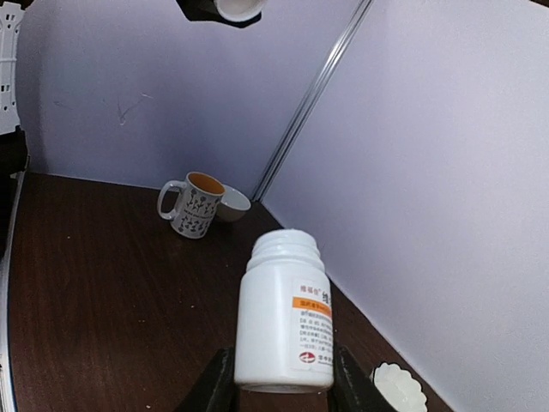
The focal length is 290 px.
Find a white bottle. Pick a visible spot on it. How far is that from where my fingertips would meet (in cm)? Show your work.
Where the fingertips would meet: at (283, 359), depth ≈ 9.2 cm
White bottle: at (285, 336), depth ≈ 7.6 cm
Ahead = object depth − fingertip depth = 7.6 − 9.2 = -1.6 cm
Right of the fingertips ≈ 0.0 cm
Down from the fingertips ≈ -1.7 cm
Distance = √(ahead² + right² + down²) = √((-1.6)² + 0.0² + (-1.7)²) = 2.3 cm
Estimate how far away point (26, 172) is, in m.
0.455
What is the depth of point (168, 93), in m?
0.634
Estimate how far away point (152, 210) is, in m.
0.612
